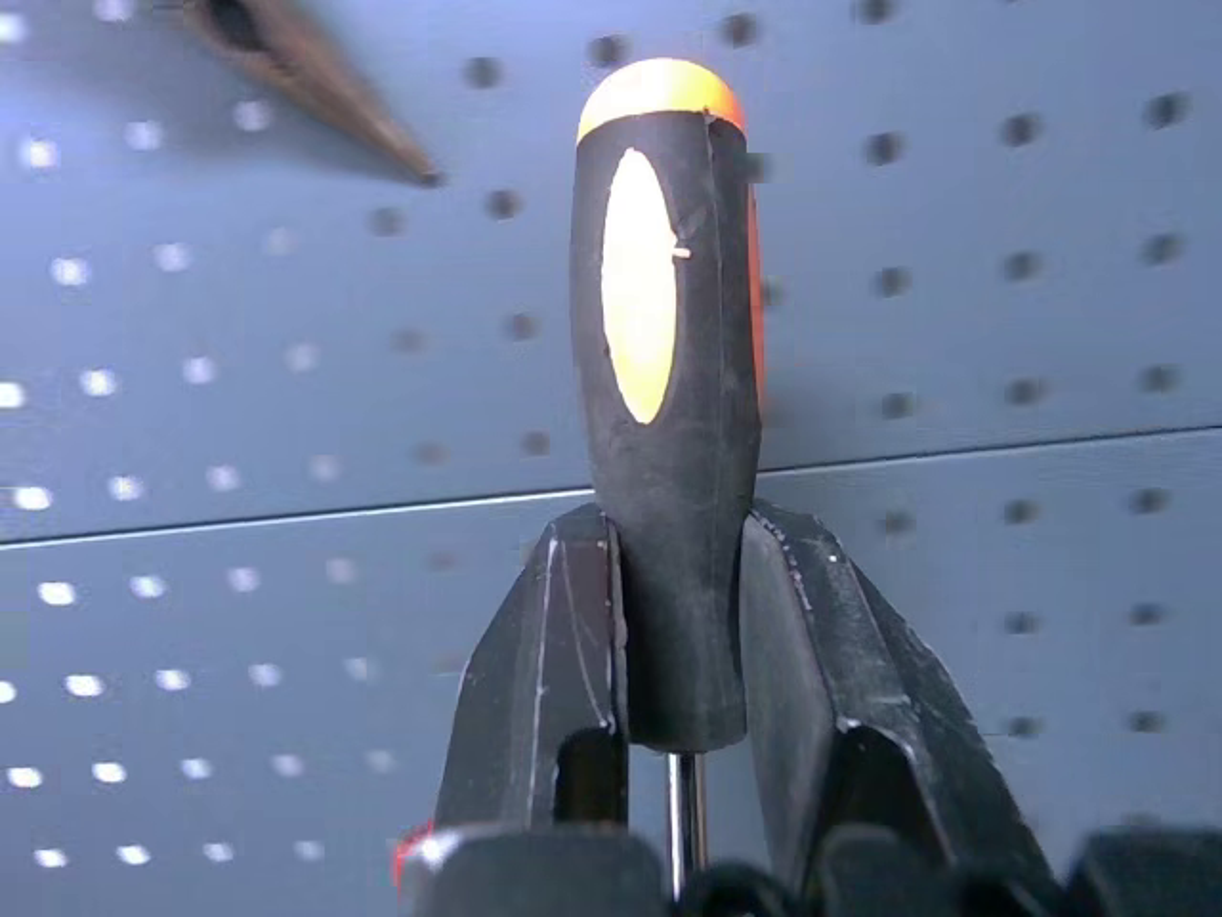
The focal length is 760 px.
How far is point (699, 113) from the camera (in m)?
0.086
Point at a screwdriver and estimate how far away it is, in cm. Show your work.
Location: (659, 383)
Opposite edges: (594, 477), (754, 470)
Span in pixels = sqrt((754 - 594)^2 + (477 - 470)^2) = 160 px
Actual span: about 1.9 cm
Depth = focal length * actual span / span in pixels = 760 * 1.9 / 160 = 9.0 cm
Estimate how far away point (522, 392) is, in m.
0.167
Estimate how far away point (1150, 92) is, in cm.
14.4
